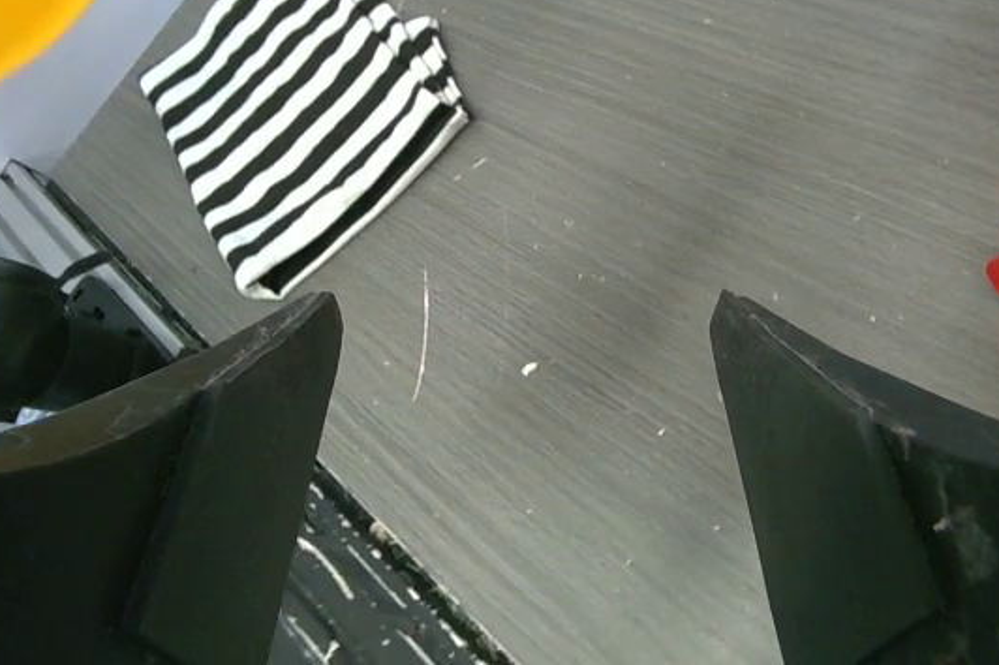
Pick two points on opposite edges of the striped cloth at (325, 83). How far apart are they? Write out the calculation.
Real size ≈ 20.0 cm
Edge pixels: (194, 198), (399, 19)
Size in pixels = √((399 - 194)² + (198 - 19)²) = 272 px
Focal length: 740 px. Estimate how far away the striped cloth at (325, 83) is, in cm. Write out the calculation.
Distance from the camera = focal length × real size / size in pixels = 740 × 20.0 / 272 = 54.4 cm
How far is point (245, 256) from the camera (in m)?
0.479
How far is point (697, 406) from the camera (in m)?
0.355
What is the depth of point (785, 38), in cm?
41.3
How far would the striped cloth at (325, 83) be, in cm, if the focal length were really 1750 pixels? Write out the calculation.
Distance from the camera = focal length × real size / size in pixels = 1750 × 20.0 / 272 = 128.7 cm
